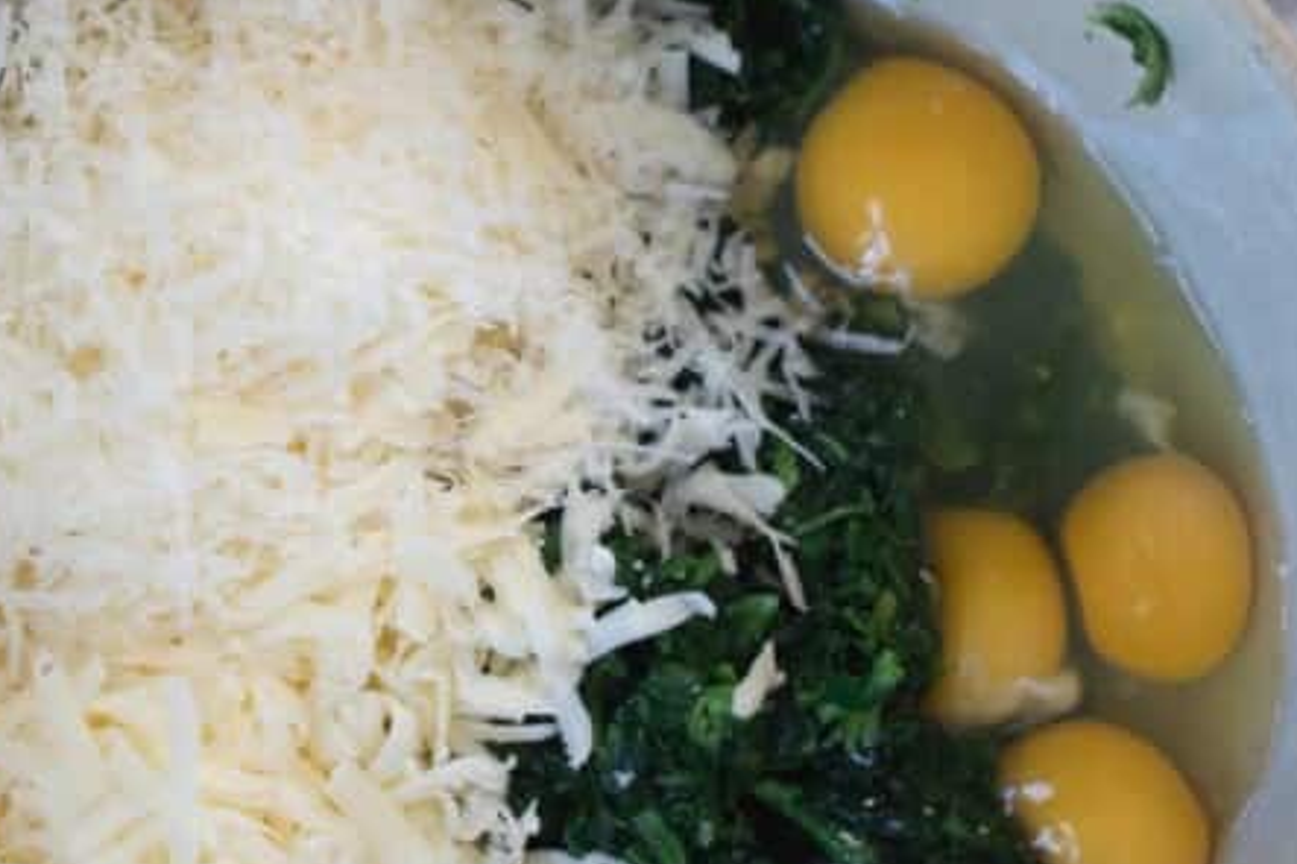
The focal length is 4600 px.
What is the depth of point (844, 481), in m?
0.752
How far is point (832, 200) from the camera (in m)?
0.757
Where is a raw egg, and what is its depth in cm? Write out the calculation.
Position in the image: (920, 180)
Edges: (812, 127), (1026, 232)
Size in pixels = √((1026 − 812)² + (232 − 127)²) = 238 px
Physical size ≈ 4.0 cm
Depth = focal length × physical size / size in pixels = 4600 × 4.0 / 238 = 77.3 cm
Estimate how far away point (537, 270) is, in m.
0.730
